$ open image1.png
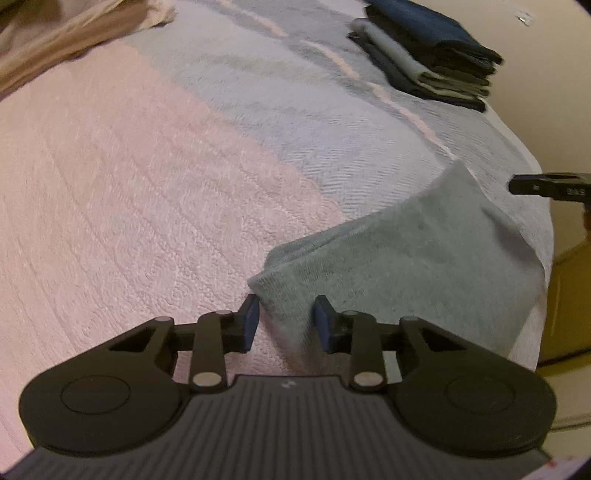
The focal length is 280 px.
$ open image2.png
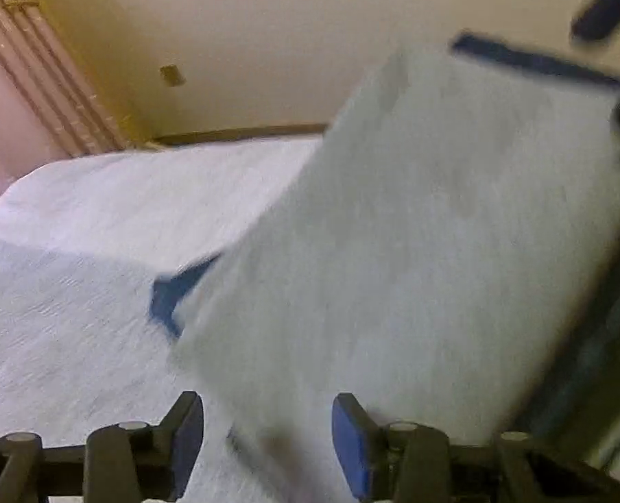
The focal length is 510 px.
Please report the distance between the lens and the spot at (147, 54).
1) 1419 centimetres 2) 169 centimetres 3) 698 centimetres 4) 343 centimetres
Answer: 2) 169 centimetres
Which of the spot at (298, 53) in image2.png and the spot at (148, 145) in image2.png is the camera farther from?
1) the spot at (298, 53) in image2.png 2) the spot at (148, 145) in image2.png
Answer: 2) the spot at (148, 145) in image2.png
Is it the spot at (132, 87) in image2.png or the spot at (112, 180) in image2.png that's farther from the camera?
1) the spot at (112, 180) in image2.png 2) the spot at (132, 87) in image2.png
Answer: 2) the spot at (132, 87) in image2.png
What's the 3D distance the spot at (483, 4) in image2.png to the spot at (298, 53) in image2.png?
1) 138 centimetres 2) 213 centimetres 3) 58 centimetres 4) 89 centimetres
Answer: 3) 58 centimetres
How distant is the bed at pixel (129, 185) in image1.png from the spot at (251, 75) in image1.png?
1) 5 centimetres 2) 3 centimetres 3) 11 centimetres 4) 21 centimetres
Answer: 4) 21 centimetres
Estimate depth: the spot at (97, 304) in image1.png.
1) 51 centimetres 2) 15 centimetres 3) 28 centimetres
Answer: 2) 15 centimetres
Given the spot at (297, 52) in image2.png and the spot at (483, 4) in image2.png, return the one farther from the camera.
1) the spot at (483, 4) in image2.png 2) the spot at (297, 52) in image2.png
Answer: 2) the spot at (297, 52) in image2.png
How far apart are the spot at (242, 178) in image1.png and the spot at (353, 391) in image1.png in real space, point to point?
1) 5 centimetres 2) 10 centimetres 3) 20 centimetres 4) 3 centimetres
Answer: 3) 20 centimetres
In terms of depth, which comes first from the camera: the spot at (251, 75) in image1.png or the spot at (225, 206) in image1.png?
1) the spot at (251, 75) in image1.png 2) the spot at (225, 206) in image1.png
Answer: 2) the spot at (225, 206) in image1.png
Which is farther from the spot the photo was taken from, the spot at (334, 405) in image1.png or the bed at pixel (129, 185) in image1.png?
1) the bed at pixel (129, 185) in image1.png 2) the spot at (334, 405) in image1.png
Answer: 1) the bed at pixel (129, 185) in image1.png
